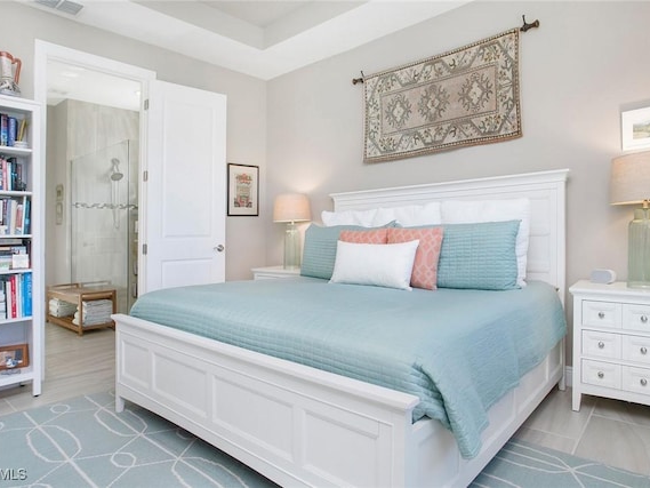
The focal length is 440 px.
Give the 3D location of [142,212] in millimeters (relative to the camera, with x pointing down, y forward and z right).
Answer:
(-264, 3561, -1509)

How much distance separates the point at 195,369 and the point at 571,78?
276 centimetres

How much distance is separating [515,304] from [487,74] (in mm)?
1775

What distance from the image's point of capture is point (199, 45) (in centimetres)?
374

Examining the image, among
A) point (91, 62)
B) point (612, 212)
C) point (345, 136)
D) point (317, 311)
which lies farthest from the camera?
point (345, 136)

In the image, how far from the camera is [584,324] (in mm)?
2342

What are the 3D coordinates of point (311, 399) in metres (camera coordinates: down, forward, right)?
(0.51, 1.43, -0.05)

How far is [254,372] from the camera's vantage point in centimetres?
162

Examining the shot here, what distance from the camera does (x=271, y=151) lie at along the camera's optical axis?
461 cm

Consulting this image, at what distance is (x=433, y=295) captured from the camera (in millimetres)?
2188

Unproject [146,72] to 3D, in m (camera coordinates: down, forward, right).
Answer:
(-1.44, 3.63, -1.50)

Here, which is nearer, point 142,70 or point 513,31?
point 513,31

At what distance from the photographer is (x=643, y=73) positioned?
251 cm

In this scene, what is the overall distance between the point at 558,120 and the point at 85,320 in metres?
4.44

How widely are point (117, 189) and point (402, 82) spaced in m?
3.56

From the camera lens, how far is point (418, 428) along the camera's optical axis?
124 cm

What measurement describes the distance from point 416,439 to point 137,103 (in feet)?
17.4

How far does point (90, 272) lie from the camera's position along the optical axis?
5158 millimetres

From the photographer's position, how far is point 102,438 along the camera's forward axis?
2040mm

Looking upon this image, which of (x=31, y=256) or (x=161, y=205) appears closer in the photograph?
(x=31, y=256)

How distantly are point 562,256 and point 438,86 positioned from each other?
149 cm

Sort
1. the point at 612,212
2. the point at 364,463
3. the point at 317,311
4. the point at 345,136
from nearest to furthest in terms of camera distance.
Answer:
the point at 364,463 < the point at 317,311 < the point at 612,212 < the point at 345,136
